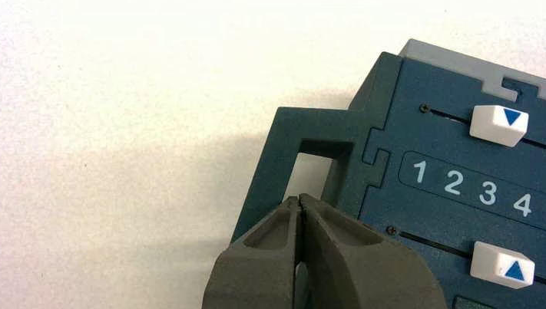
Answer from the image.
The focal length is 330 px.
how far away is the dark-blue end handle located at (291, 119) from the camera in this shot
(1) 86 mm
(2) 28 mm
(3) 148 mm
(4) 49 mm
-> (3)
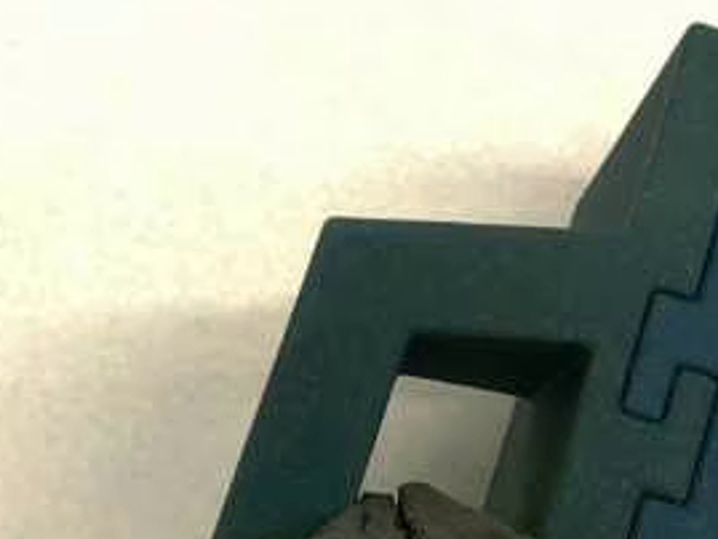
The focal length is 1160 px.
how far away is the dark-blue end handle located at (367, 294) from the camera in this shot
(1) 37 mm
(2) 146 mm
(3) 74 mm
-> (2)
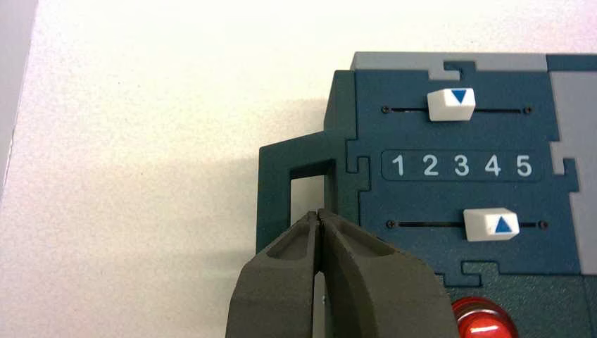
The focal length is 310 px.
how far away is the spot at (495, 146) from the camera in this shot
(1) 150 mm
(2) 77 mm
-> (1)
